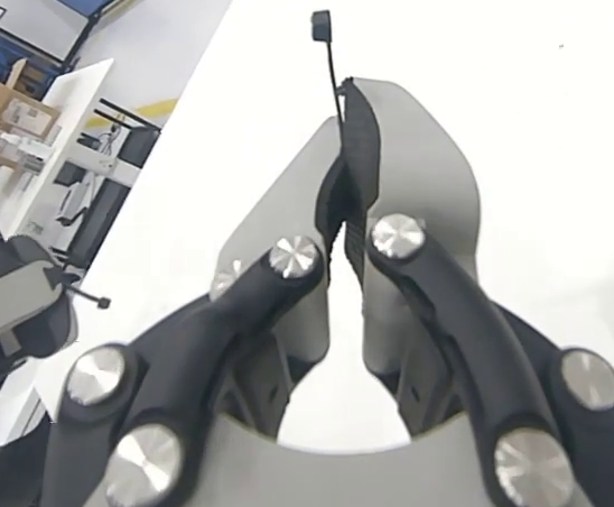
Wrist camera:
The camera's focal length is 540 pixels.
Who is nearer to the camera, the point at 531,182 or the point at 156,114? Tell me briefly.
The point at 531,182, it seems.
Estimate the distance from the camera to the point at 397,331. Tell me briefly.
Roughly 3.6 inches.
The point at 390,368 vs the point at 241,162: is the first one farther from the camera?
No
